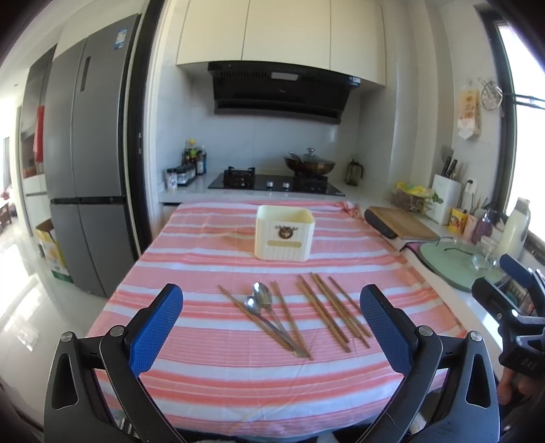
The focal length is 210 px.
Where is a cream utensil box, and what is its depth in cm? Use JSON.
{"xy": [284, 229], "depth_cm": 55.6}
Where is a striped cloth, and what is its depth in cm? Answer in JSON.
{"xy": [218, 376], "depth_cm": 26.5}
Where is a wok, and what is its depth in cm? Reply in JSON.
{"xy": [309, 165], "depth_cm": 111.9}
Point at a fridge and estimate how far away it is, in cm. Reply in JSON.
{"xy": [106, 260], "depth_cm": 102.3}
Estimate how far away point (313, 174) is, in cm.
116.8
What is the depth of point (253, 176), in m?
1.24
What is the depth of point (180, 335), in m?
0.33
